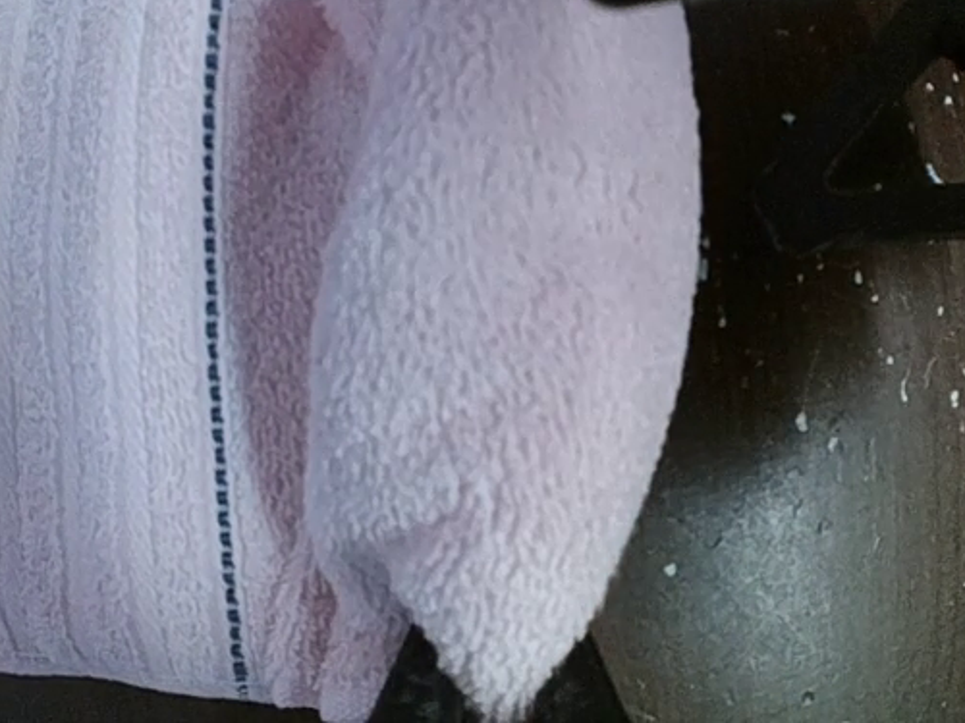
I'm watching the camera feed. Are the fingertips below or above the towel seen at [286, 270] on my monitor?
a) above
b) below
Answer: b
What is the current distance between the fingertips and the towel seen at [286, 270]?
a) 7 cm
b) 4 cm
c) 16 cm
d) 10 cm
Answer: a
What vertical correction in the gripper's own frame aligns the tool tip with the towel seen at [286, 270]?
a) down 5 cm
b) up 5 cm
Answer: b
